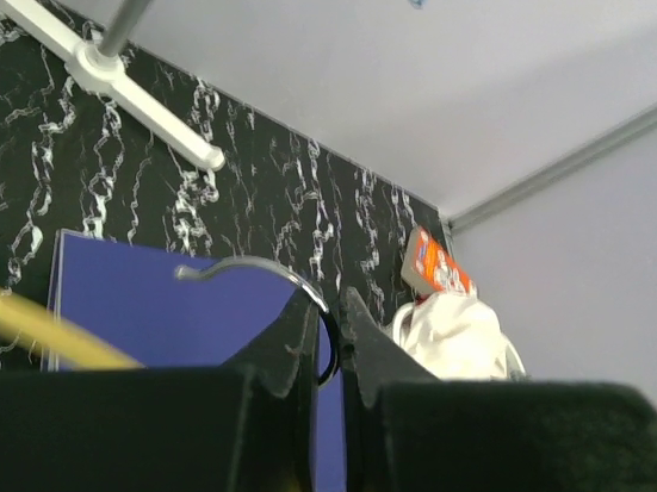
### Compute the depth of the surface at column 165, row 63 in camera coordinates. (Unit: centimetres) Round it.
Roughly 68 cm.

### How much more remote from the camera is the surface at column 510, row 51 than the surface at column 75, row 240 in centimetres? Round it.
Close to 25 cm.

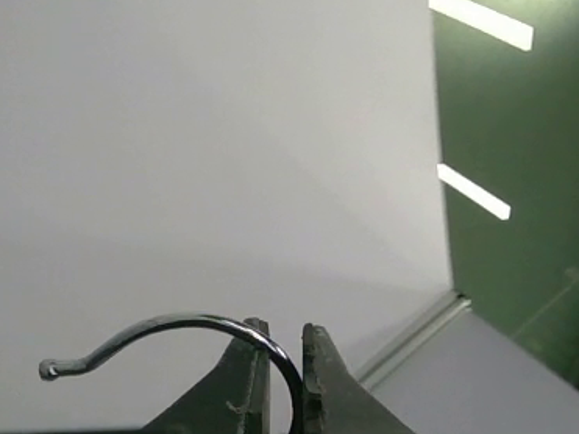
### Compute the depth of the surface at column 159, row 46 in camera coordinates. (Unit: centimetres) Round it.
Roughly 41 cm.

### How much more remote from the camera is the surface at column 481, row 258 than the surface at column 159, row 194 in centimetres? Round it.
Close to 127 cm.

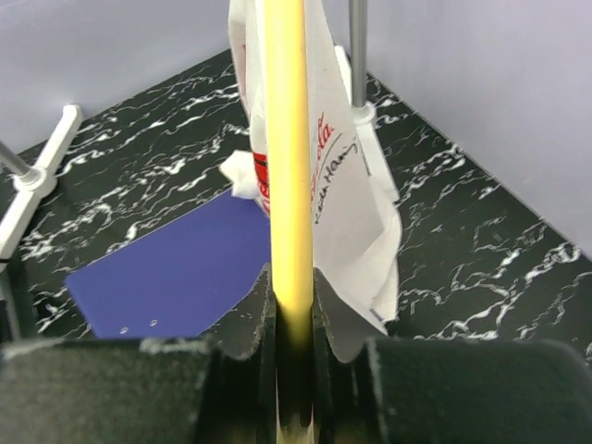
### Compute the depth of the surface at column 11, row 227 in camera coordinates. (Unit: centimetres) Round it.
Roughly 60 cm.

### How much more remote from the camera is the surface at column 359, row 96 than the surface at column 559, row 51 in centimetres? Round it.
Close to 20 cm.

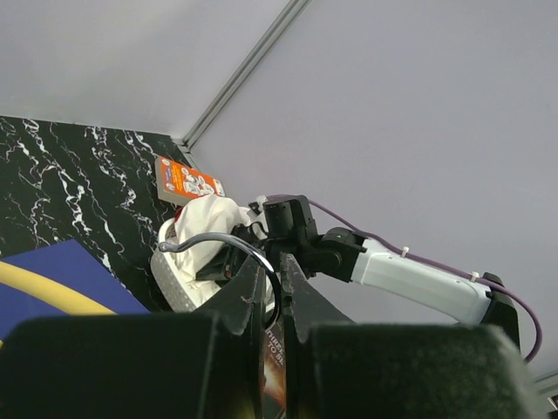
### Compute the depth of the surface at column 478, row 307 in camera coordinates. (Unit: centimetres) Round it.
Roughly 44 cm.

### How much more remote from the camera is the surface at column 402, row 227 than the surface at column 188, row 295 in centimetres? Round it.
Close to 27 cm.

